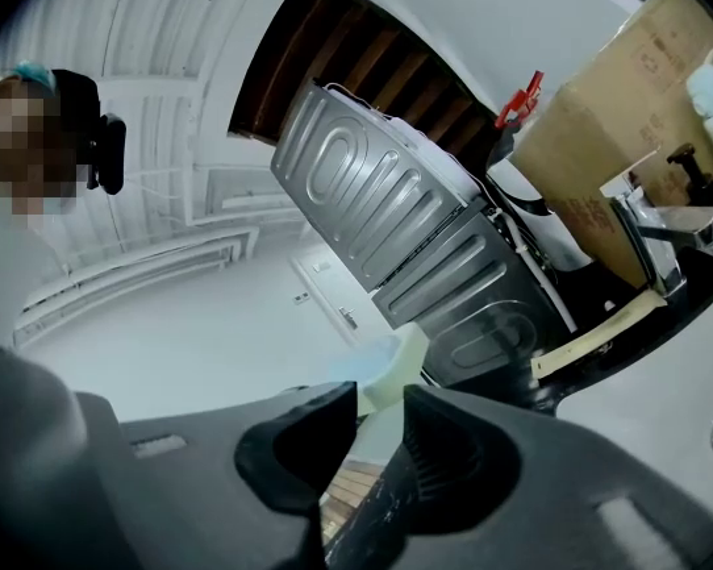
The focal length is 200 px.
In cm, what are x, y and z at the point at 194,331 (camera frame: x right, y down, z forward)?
(-154.1, 42.8, 159.5)

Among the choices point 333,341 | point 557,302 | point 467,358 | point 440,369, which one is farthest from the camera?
point 333,341

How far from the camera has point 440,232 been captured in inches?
21.66

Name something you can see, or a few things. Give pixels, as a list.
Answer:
- dish (396,365)

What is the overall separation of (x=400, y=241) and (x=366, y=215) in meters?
0.16

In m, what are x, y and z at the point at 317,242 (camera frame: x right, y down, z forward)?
(-0.619, -0.667, 3.102)

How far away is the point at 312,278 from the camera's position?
8.730ft

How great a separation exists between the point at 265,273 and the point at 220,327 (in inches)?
32.87

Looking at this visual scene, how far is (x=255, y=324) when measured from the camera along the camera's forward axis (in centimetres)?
195.9

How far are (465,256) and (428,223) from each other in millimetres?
148

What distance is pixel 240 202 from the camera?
1652 mm

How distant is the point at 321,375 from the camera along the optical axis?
6.585ft

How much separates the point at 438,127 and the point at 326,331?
2480mm

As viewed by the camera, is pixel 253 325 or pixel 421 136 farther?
pixel 253 325

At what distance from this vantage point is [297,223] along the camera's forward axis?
8.977 feet

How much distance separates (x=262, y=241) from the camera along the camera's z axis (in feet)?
8.38

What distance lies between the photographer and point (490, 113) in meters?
1.33

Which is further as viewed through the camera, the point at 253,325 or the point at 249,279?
the point at 249,279
